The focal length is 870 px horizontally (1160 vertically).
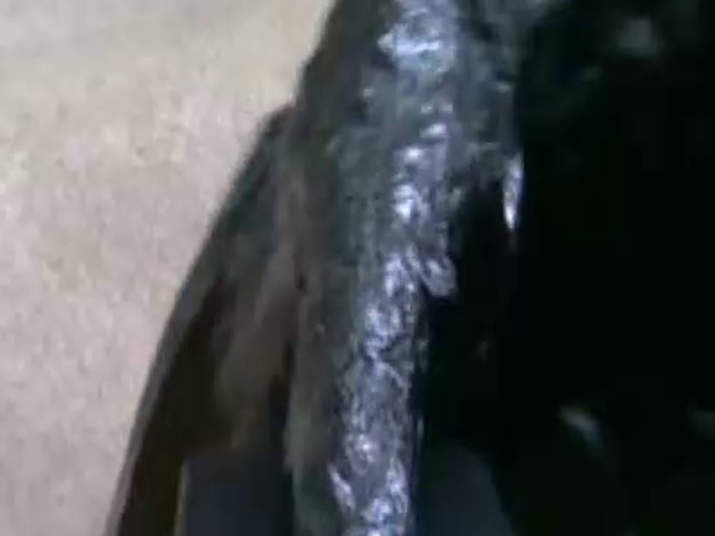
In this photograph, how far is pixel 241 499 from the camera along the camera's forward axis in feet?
0.38

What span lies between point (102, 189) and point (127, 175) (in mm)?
14

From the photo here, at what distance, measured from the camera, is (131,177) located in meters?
0.41

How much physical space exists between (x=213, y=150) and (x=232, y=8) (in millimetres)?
78

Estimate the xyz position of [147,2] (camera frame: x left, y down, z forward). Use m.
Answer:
(0.112, -0.104, 0.467)

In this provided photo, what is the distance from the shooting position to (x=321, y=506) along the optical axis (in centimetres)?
9.7

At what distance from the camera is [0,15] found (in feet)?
1.41

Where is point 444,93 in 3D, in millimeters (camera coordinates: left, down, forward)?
(-11, -17, 121)

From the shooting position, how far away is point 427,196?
0.11m

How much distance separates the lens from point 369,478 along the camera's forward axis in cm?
9.8

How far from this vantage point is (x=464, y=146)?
120mm

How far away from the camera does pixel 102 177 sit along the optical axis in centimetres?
40.9

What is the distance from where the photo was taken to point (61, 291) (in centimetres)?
37.5

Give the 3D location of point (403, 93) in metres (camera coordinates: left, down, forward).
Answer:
(-0.005, -0.017, 0.120)
